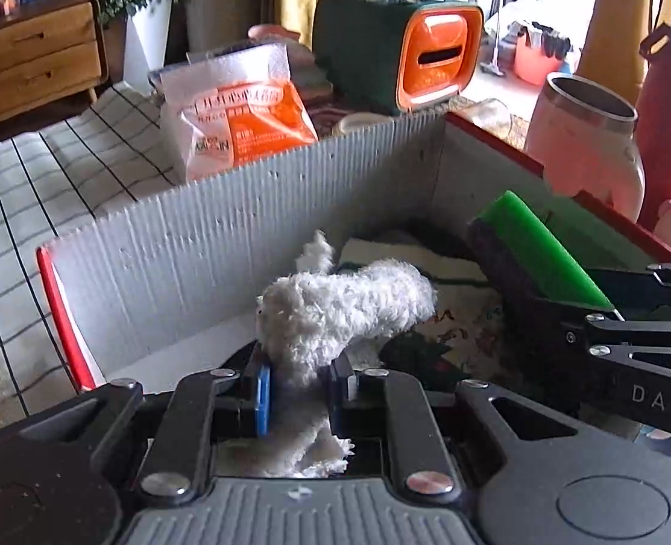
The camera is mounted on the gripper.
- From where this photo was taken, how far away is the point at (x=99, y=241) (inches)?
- Roughly 7.3in.
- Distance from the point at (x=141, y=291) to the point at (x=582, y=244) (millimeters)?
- Around 251mm.
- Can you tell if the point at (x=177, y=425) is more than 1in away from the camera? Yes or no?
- yes
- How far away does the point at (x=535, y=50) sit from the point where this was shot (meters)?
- About 2.029m.
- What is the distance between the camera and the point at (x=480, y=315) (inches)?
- Close to 9.5in.
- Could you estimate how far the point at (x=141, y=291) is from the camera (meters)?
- The camera is 0.219m from the point at (x=141, y=291).
